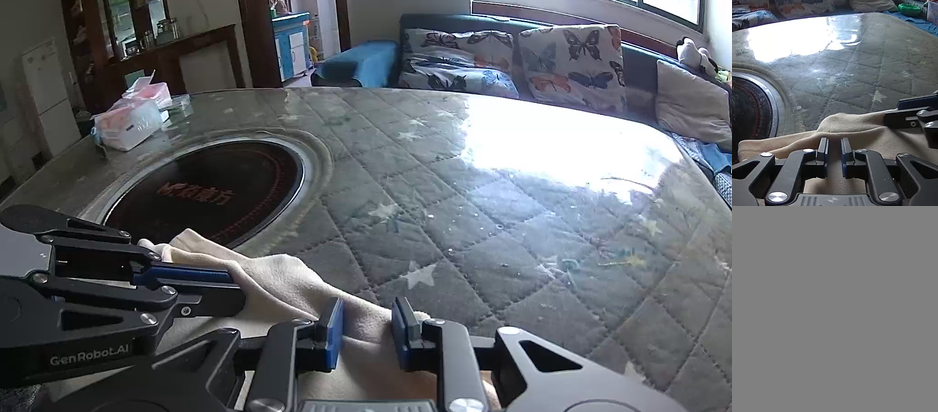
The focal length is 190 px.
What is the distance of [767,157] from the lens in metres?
0.10

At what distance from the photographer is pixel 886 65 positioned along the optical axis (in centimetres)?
32.2

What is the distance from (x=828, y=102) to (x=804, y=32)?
256 millimetres

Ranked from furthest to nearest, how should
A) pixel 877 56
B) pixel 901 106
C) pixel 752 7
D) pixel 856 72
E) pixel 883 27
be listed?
pixel 752 7, pixel 883 27, pixel 877 56, pixel 856 72, pixel 901 106

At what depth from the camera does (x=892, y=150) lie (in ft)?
0.57

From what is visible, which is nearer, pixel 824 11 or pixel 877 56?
pixel 877 56

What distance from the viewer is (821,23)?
487 millimetres

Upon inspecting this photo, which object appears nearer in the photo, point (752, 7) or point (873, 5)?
point (752, 7)

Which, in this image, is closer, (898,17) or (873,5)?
(898,17)

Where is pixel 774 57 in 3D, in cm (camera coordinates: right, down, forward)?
(-11.0, -8.1, 32.7)

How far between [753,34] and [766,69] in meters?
0.19

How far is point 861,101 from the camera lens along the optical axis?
24.4cm

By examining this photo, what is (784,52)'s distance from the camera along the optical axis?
345 millimetres

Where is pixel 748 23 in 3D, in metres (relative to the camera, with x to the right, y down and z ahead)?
(-0.720, -0.655, 1.365)

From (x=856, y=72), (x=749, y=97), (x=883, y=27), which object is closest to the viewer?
(x=749, y=97)

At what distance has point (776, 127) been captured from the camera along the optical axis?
205mm

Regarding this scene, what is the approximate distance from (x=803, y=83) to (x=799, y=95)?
0.089ft

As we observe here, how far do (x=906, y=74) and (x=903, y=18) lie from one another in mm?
1765

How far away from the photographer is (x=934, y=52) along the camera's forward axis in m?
0.40

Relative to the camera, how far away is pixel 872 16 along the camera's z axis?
57.7 cm

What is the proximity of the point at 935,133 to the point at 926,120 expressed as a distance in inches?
0.89

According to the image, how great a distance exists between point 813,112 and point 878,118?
0.252 ft

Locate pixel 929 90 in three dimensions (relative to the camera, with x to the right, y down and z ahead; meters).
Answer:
(0.148, -0.018, 0.272)
